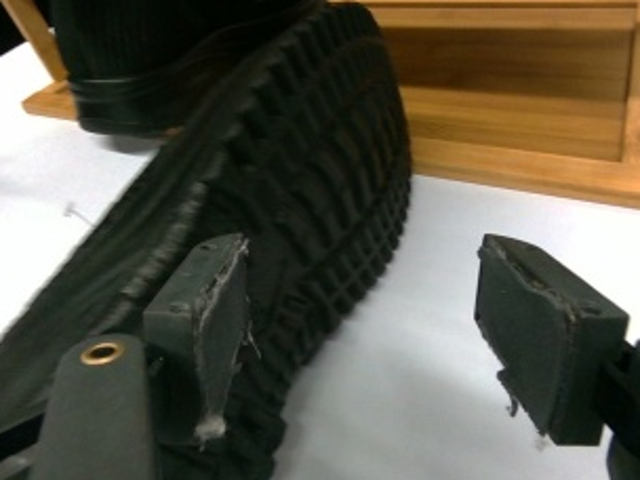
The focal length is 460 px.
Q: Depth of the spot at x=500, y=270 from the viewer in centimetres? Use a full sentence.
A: The camera sees the spot at x=500, y=270 at a depth of 8.6 cm.
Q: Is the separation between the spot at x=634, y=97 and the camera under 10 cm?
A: no
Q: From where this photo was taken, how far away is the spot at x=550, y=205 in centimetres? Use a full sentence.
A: Measured from the camera, the spot at x=550, y=205 is 21.6 cm away.
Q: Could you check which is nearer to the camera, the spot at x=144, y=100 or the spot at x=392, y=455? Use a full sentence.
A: From the camera's viewpoint, the closer of the spot at x=144, y=100 and the spot at x=392, y=455 is the spot at x=392, y=455.
